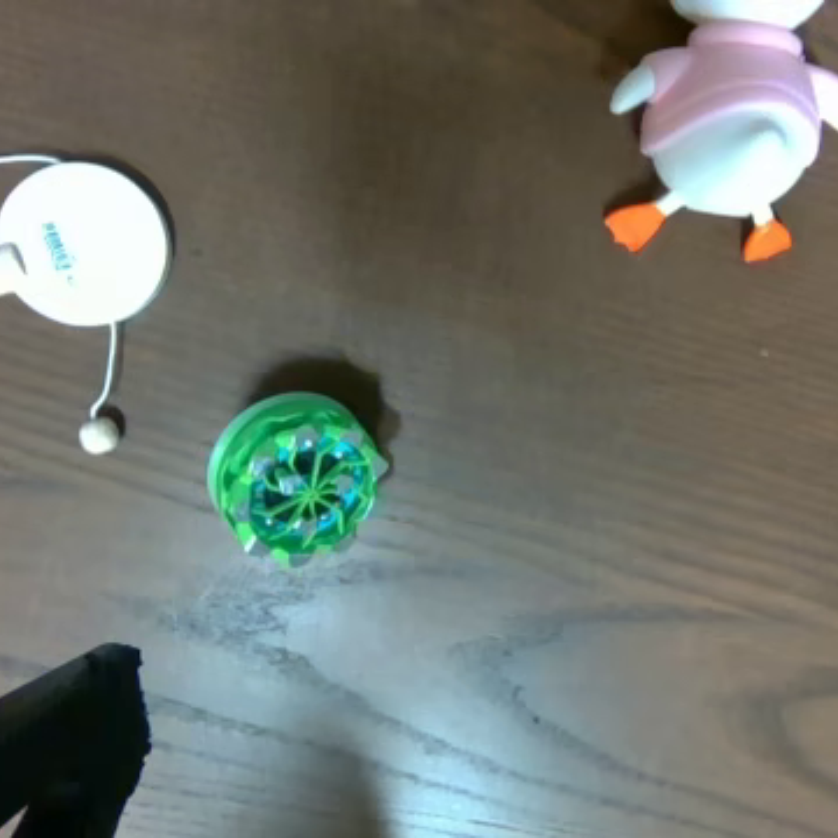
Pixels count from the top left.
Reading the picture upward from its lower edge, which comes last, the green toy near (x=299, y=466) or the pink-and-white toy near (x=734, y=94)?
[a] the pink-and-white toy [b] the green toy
a
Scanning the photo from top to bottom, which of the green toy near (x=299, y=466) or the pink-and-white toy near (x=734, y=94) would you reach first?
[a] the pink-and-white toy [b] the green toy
a
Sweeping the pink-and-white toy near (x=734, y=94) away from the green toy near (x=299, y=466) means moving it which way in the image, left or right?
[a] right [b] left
a
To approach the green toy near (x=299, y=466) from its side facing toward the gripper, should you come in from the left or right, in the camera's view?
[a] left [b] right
b
